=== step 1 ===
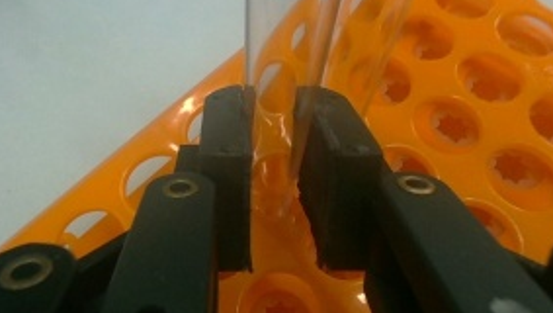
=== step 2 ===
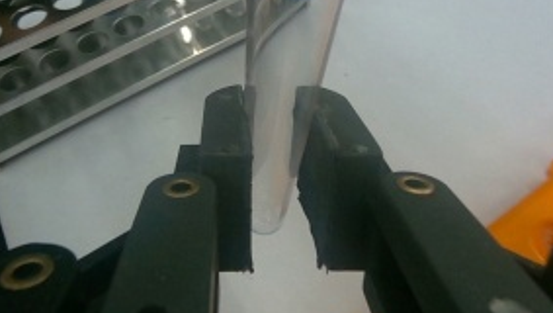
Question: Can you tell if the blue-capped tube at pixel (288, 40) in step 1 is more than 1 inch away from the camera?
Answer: yes

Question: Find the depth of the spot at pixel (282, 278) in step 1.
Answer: 4.1 inches

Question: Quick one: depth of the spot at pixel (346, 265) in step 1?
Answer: 3.4 inches

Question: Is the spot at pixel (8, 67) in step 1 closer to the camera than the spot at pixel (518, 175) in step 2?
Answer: yes

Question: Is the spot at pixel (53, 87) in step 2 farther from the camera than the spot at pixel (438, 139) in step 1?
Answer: yes

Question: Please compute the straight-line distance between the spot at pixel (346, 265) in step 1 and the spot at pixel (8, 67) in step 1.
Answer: 7.3 inches

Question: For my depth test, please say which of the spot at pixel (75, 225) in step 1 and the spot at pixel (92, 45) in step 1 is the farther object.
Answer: the spot at pixel (92, 45) in step 1

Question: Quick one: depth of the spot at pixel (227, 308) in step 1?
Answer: 4.0 inches

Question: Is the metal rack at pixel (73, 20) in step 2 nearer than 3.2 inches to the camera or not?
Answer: no

